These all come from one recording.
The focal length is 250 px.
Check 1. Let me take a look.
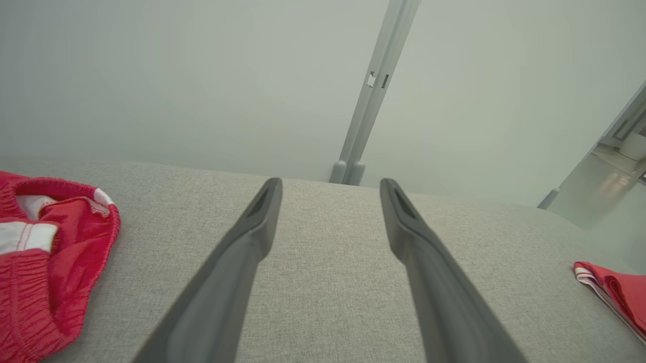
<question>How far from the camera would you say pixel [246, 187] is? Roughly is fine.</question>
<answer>Around 32 cm.</answer>
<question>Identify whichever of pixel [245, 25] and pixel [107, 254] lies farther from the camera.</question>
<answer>It's pixel [245, 25].</answer>
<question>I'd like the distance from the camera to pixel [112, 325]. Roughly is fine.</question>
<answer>Maybe 15 cm.</answer>
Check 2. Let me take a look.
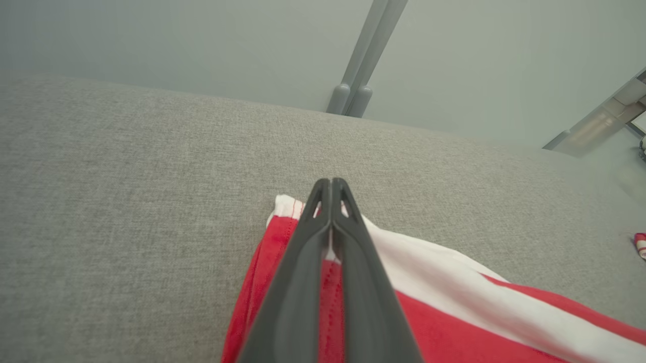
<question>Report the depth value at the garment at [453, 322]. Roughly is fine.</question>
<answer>Somewhere near 13 cm.</answer>
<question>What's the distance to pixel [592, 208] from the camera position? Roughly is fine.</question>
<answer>Close to 29 cm.</answer>
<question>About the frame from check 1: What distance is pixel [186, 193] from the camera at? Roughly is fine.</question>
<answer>I'd estimate 28 cm.</answer>
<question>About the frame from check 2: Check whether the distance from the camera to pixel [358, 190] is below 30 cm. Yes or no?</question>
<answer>Yes</answer>
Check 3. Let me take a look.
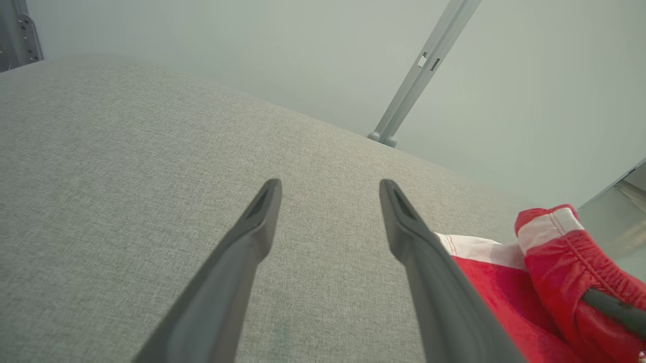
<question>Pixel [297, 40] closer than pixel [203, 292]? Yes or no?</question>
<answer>No</answer>
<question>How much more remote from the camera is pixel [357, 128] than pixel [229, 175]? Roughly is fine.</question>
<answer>Around 51 cm, I think.</answer>
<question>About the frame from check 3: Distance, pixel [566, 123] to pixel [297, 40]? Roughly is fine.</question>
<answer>About 84 cm, straight-line.</answer>
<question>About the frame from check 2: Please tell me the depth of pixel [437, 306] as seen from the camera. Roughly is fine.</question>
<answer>Maybe 13 cm.</answer>
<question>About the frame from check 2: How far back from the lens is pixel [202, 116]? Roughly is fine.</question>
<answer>The depth is 18 cm.</answer>
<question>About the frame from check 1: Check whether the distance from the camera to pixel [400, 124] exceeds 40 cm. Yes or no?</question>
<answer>Yes</answer>
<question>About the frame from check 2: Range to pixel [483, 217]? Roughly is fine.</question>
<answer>Estimated at 20 cm.</answer>
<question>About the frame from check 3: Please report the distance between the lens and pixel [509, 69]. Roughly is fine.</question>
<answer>It's about 63 cm away.</answer>
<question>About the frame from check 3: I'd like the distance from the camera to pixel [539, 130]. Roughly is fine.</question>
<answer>About 74 cm.</answer>
